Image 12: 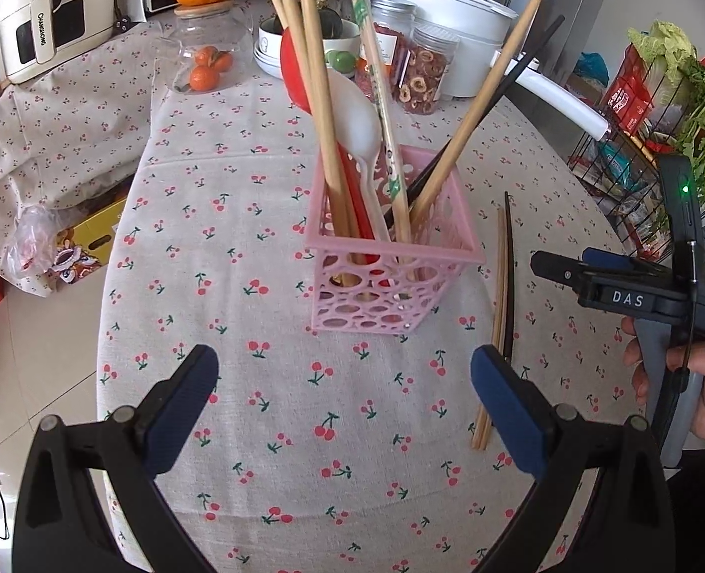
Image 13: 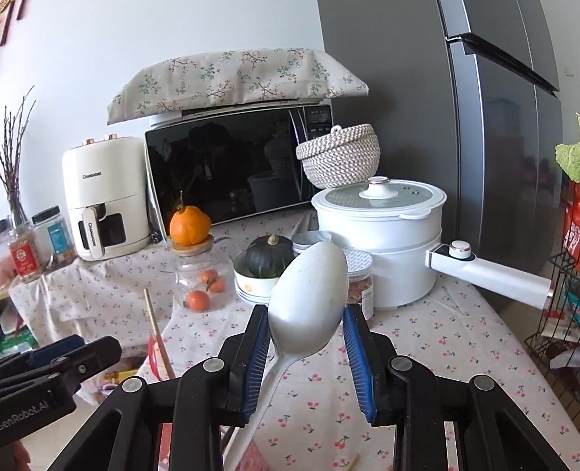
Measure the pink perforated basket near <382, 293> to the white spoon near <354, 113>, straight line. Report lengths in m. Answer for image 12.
0.089 meters.

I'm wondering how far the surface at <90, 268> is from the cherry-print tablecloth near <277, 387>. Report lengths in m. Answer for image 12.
0.589 meters.

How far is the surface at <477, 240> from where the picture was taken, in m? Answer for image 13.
0.526 meters.

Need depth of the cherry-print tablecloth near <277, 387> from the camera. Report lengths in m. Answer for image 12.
0.179 meters.

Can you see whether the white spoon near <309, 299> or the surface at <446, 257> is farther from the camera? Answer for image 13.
The surface at <446, 257>.

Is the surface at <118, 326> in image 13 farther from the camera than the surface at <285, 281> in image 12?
Yep.

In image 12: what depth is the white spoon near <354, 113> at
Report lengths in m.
0.125 meters.

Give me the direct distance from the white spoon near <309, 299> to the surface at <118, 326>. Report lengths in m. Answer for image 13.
0.681 meters.

